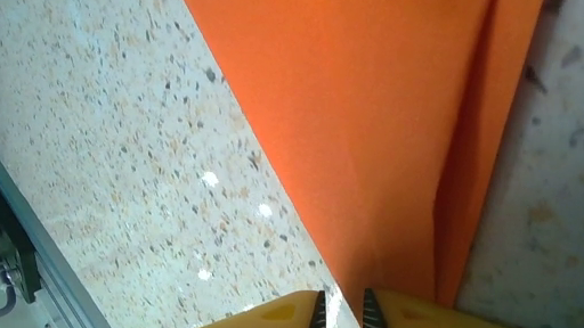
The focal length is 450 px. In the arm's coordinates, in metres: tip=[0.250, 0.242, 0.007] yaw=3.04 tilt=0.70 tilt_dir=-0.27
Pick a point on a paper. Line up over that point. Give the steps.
Paper: at (363, 41)
Where the gripper would land: (356, 305)
Offset right in the image ≈ 0.002 m
Offset up in the image ≈ 0.056 m
Image right, in the arm's axes = (cos(yaw), sin(yaw)) = (cos(3.04), sin(3.04)) = (-0.995, 0.101)
Image up, in the arm's axes = (-sin(yaw), cos(yaw)) = (-0.101, -0.995)
Move = offset right · image right + offset up · image up = 0.002 · (-0.995, 0.101) + 0.056 · (-0.101, -0.995) = (-0.008, -0.056) m
New position = tip + move = (0.250, 0.242) + (-0.008, -0.056) = (0.242, 0.186) m
Length of the move = √((-0.008)² + (-0.056)²) = 0.057 m
Lined up before the move (within 0.02 m)? 0.057 ≥ 0.02, so no
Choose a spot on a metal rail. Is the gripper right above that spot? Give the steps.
Metal rail: at (69, 304)
Where the gripper would land: (356, 305)
Offset right in the image ≈ -0.256 m
Offset up in the image ≈ -0.139 m
Image right, in the arm's axes = (cos(yaw), sin(yaw)) = (cos(3.04), sin(3.04)) = (-0.995, 0.101)
Image up, in the arm's axes = (-sin(yaw), cos(yaw)) = (-0.101, -0.995)
Move = offset right · image right + offset up · image up = -0.256 · (-0.995, 0.101) + (-0.139) · (-0.101, -0.995) = (0.269, 0.112) m
New position = tip + move = (0.250, 0.242) + (0.269, 0.112) = (0.519, 0.354) m
Length of the move = √(0.269² + 0.112²) = 0.291 m
Lined up (within 0.02 m)? 0.291 ≥ 0.02, so no
